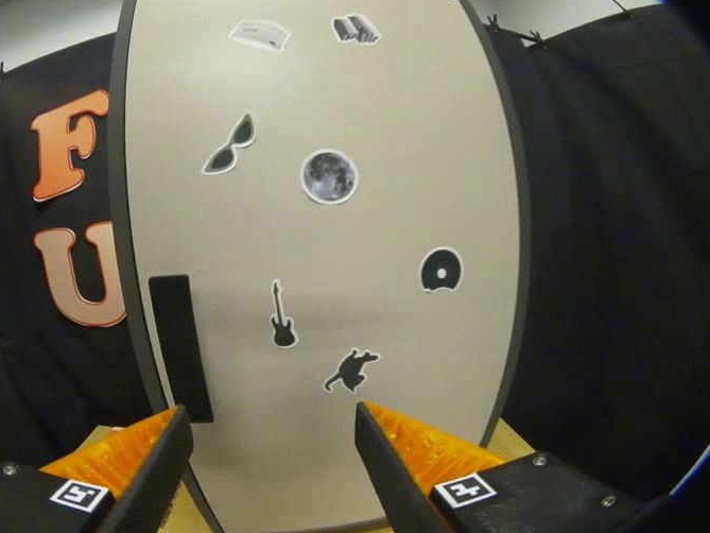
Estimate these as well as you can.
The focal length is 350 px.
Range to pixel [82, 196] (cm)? 59.4 cm
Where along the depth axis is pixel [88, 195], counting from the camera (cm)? 59.7 cm
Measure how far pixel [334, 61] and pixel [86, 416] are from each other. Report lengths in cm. 106.5 cm
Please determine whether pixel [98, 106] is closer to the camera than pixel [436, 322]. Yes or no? No
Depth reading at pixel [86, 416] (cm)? 65.7 cm
